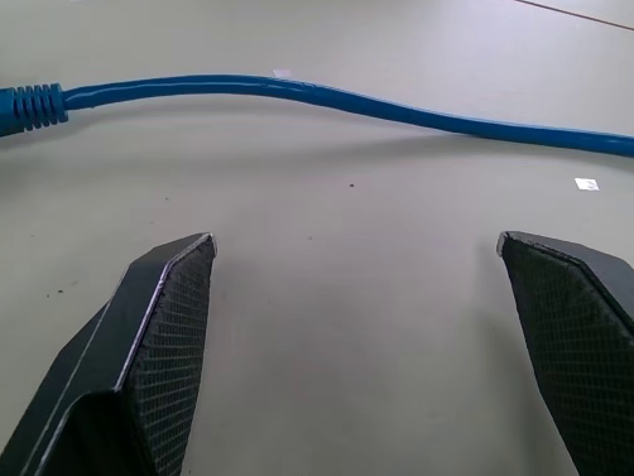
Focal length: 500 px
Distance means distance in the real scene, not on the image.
The estimated distance from the spot at (306, 408) to the spot at (366, 383) is 13 mm.
In camera coordinates, the spot at (404, 134) has a depth of 142 mm.
Seen from the camera, of the spot at (395, 409) and the spot at (248, 113) the further one is the spot at (248, 113).
The range from the camera to the spot at (366, 383) is 96 mm.
The depth of the spot at (528, 280) is 91 mm.
The estimated depth of the spot at (327, 174) from the camera is 130 mm.
